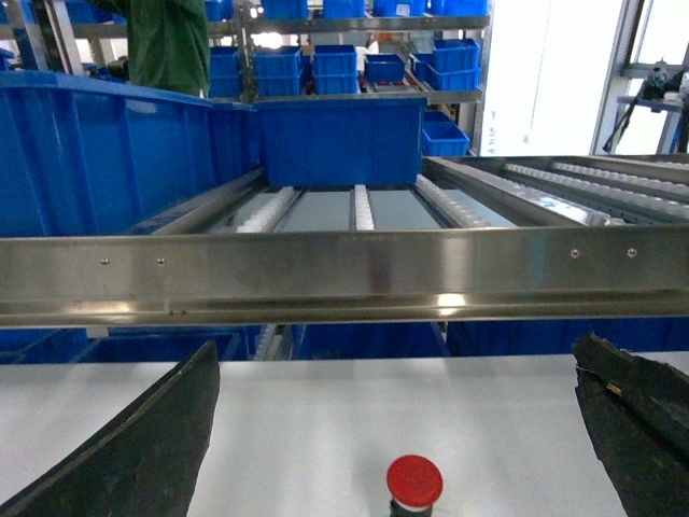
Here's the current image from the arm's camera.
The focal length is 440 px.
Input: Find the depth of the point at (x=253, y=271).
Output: Approximately 16.9 in.
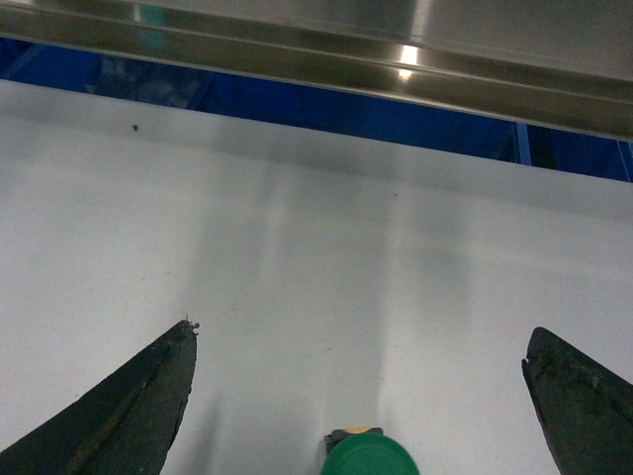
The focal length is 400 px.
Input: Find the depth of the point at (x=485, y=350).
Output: Approximately 9.4 in.
